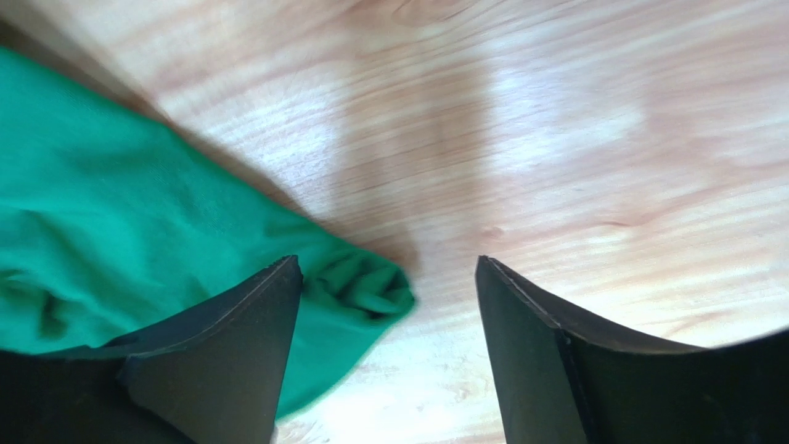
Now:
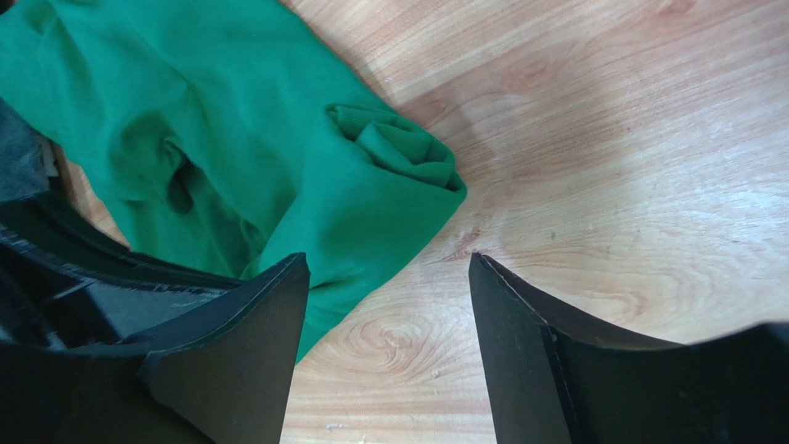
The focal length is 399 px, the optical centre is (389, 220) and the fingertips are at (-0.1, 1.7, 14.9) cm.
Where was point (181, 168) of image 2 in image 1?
[47, 303]
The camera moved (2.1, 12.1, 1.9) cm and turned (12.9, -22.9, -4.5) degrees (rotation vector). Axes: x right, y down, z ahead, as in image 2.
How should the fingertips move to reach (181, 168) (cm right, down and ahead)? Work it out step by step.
In image 1: (47, 303)
Lens distortion: small
Corrected for the turn = (47, 303) rotated by (-12.9, 22.9, 4.5) degrees = (243, 356)
Parallax in y = 356 - 168 = 188 px
Pixels from centre = 356 - 220 = 136 px
Depth = (focal length · move down - pixels from centre · move ahead) / parallax = (399 · 12.1 - 136 · 1.9) / 188 = (4827.9 - 258.4) / 188 = 4569.5 / 188 = 24.3 cm
Right of the camera = (x - centre x) · depth / focal length = (181 - 389) · 24.3 / 399 = -12.7 cm
Down from the camera = (y - centre y) · depth / focal length = (168 - 220) · 24.3 / 399 = -3.2 cm
Offset = (right, down, depth) - fingertips = (-12.7, -3.2, 24.3) - (-0.1, 1.7, 14.9) = (-12.6, -4.9, 9.4) cm
Would the fingertips close on that exact spot? no
